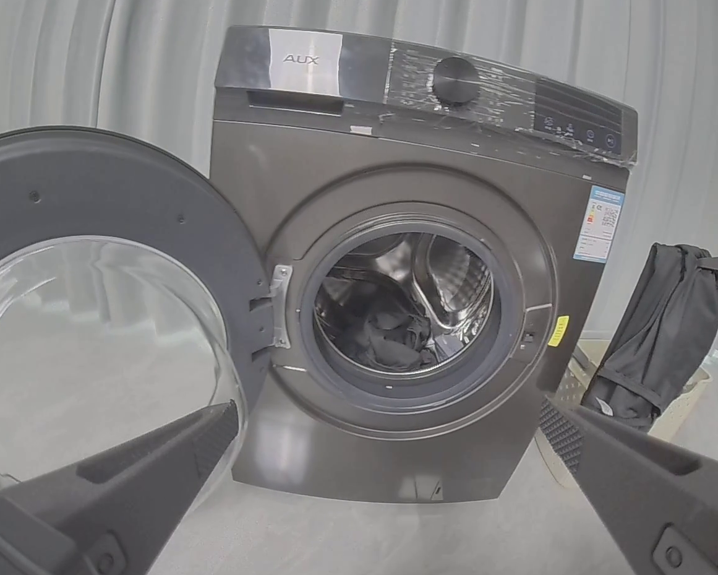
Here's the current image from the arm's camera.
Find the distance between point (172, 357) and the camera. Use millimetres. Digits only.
319
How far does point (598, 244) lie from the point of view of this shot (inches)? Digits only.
15.8
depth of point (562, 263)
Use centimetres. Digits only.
41.7
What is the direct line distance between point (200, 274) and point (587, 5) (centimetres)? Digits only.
127.2
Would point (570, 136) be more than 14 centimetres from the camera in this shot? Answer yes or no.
Yes
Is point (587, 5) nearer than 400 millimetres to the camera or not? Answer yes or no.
No
